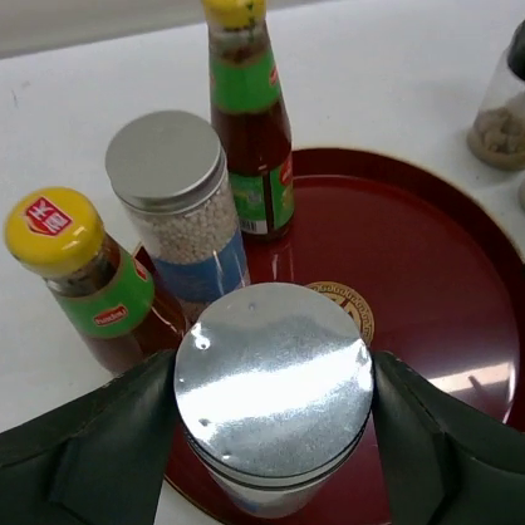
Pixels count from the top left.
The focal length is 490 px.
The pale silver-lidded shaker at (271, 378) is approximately 0.06 m in width.
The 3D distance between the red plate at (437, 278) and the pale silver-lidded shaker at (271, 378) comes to 0.27 m.
